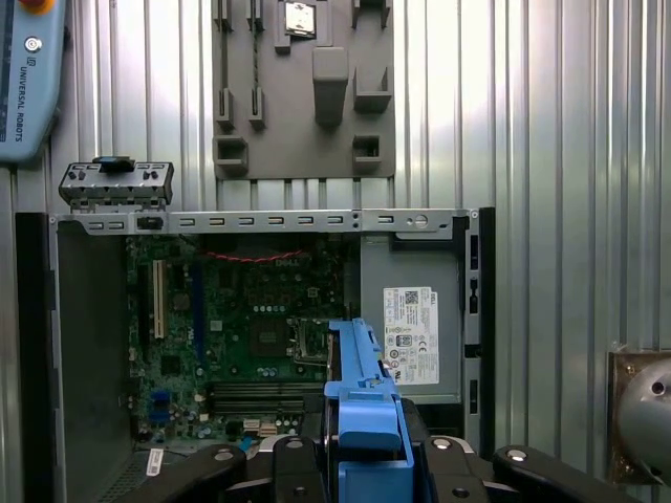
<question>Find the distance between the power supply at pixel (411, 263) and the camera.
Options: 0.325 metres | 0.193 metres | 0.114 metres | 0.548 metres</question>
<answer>0.325 metres</answer>
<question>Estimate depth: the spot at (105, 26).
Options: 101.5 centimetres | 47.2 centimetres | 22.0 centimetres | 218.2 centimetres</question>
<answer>47.2 centimetres</answer>
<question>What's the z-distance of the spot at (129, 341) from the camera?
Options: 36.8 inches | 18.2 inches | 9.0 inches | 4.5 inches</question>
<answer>18.2 inches</answer>
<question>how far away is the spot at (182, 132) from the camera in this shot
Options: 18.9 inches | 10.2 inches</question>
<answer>18.9 inches</answer>
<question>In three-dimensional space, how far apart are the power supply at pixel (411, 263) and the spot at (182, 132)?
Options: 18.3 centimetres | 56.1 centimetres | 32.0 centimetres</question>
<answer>32.0 centimetres</answer>
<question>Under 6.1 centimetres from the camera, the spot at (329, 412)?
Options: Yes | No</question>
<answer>No</answer>
